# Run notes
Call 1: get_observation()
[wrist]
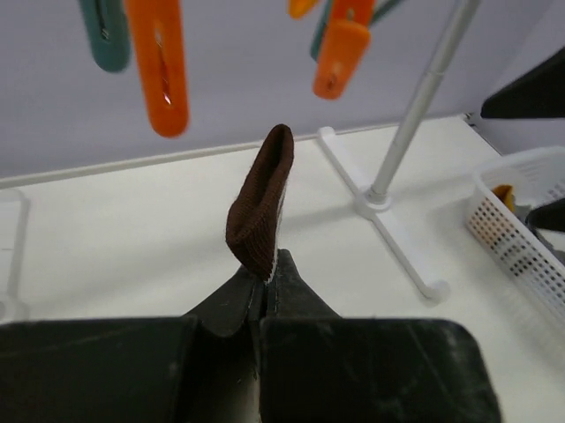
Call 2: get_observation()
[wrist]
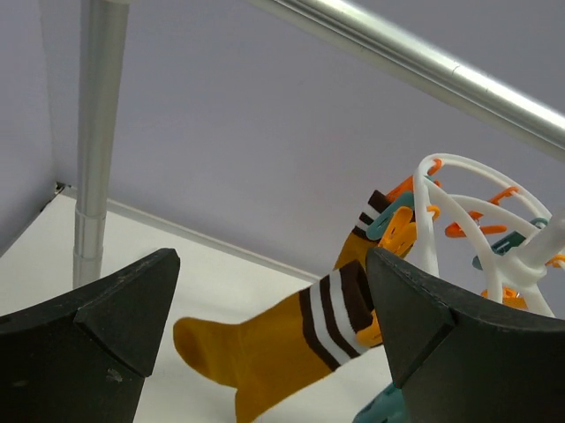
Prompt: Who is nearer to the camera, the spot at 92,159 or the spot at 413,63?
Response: The spot at 413,63

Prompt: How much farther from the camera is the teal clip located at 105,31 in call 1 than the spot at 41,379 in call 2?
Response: 6 centimeters

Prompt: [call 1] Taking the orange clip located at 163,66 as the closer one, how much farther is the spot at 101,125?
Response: ~40 centimeters

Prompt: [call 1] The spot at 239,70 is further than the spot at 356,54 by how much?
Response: ~40 centimeters

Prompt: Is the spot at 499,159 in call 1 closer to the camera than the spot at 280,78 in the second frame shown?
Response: No

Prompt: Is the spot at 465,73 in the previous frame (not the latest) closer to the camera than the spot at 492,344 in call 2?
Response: No

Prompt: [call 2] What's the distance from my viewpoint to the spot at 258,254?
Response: ~71 centimeters

